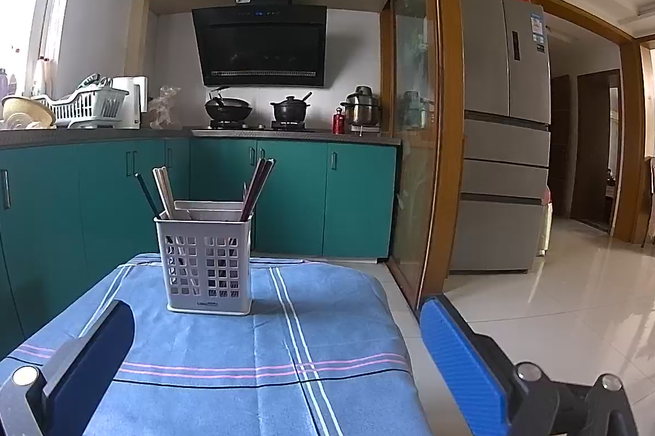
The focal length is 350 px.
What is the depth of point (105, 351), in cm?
8.8
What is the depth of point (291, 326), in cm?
50.6
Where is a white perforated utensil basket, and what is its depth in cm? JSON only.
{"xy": [205, 253], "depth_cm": 51.1}
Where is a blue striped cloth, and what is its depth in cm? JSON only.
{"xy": [301, 387], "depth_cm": 36.5}
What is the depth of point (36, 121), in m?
1.01
